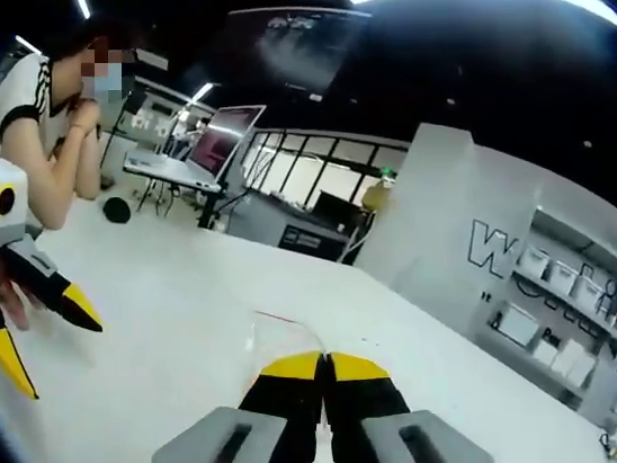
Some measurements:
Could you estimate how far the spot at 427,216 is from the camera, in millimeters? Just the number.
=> 2522
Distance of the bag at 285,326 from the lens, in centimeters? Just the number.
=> 36.7
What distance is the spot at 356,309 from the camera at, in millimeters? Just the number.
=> 588
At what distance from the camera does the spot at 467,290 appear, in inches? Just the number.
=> 80.7
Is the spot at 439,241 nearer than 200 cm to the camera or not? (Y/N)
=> N
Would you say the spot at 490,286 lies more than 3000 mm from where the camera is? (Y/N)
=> N
